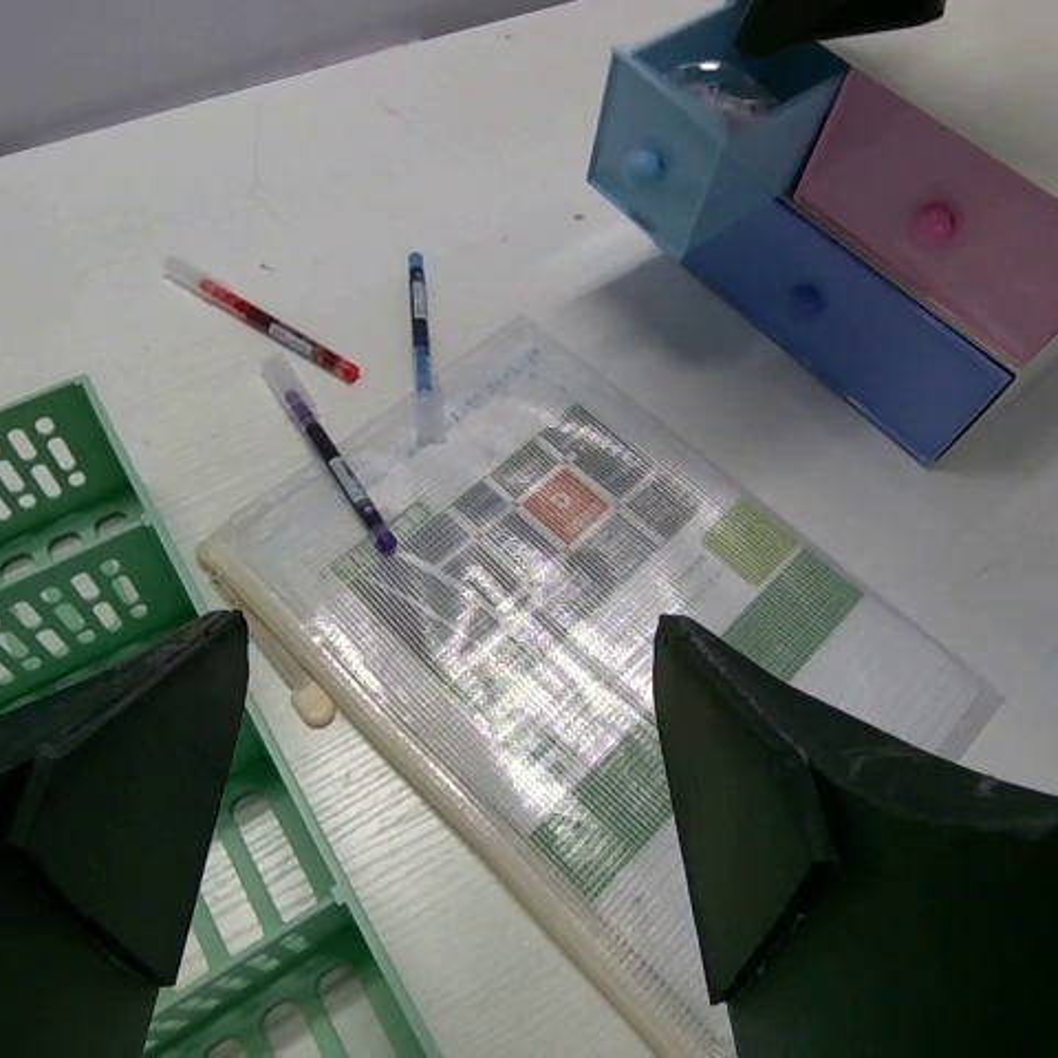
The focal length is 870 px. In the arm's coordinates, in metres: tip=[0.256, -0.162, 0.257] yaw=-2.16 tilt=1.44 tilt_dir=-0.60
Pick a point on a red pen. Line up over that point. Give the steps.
Red pen: pixel (181, 274)
Where the gripper would land: (412, 890)
Error right in the picture ≈ -0.153 m
Error up in the picture ≈ 0.342 m
Picture right, in the arm's axes = (cos(yaw), sin(yaw)) = (cos(-2.16), sin(-2.16)) = (-0.556, -0.831)
Picture up, in the arm's axes = (-sin(yaw), cos(yaw)) = (0.831, -0.556)
Move = error right · picture right + error up · picture up = -0.153 · (-0.556, -0.831) + 0.342 · (0.831, -0.556) = (0.369, -0.063) m
Goal = tip + move = (0.256, -0.162) + (0.369, -0.063) = (0.625, -0.225) m
Distance to move = √(0.369² + (-0.063)²) = 0.374 m
Lined up before moving (within 0.02 m)? 0.374 ≥ 0.02, so no
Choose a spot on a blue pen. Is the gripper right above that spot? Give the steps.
Blue pen: pixel (428, 391)
Where the gripper would land: (412, 890)
Error right in the picture ≈ -0.002 m
Error up in the picture ≈ 0.257 m
Picture right, in the arm's axes = (cos(yaw), sin(yaw)) = (cos(-2.16), sin(-2.16)) = (-0.556, -0.831)
Picture up, in the arm's axes = (-sin(yaw), cos(yaw)) = (0.831, -0.556)
Move = error right · picture right + error up · picture up = -0.002 · (-0.556, -0.831) + 0.257 · (0.831, -0.556) = (0.215, -0.141) m
Goal = tip + move = (0.256, -0.162) + (0.215, -0.141) = (0.471, -0.303) m
Distance to move = √(0.215² + (-0.141)²) = 0.257 m
Lined up (within 0.02 m)? 0.257 ≥ 0.02, so no
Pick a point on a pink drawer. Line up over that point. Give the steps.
Pink drawer: pixel (970, 236)
Where the gripper would land: (412, 890)
Error right in the picture ≈ 0.247 m
Error up in the picture ≈ 0.268 m
Picture right, in the arm's axes = (cos(yaw), sin(yaw)) = (cos(-2.16), sin(-2.16)) = (-0.556, -0.831)
Picture up, in the arm's axes = (-sin(yaw), cos(yaw)) = (0.831, -0.556)
Move = error right · picture right + error up · picture up = 0.247 · (-0.556, -0.831) + 0.268 · (0.831, -0.556) = (0.085, -0.354) m
Goal = tip + move = (0.256, -0.162) + (0.085, -0.354) = (0.341, -0.516) m
Distance to move = √(0.085² + (-0.354)²) = 0.364 m
Lined up before moving (within 0.02 m)? 0.364 ≥ 0.02, so no
